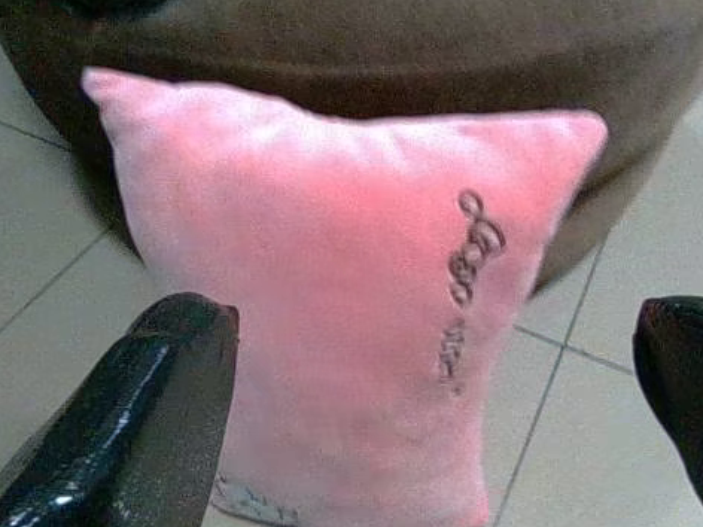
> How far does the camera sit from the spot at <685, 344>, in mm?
About 85 millimetres
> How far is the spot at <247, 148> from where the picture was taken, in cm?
About 32.1 centimetres
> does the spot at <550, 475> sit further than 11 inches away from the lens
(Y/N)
Y
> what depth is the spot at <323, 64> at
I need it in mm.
About 384 millimetres
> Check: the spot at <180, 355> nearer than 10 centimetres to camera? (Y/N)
Y
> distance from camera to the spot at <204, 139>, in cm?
About 32.9 centimetres
